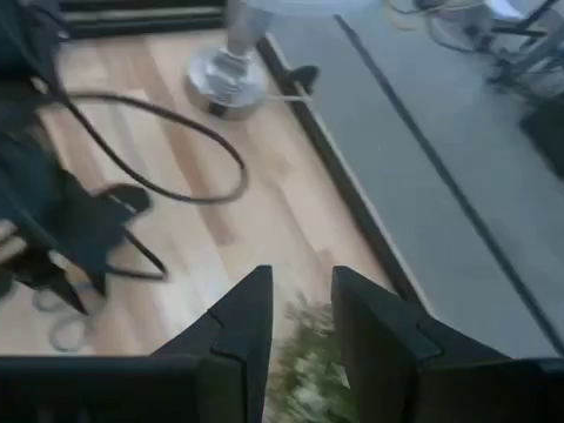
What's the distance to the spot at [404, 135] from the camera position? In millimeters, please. Its depth is about 2133 mm.
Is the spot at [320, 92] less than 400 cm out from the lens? Yep
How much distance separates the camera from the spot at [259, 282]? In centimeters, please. Looks like 9.2 cm.
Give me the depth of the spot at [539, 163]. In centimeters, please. Looks like 246.0 cm.
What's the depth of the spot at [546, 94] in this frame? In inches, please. About 106.6 in.
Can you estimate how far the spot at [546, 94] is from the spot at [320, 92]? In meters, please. They're about 1.773 m apart.
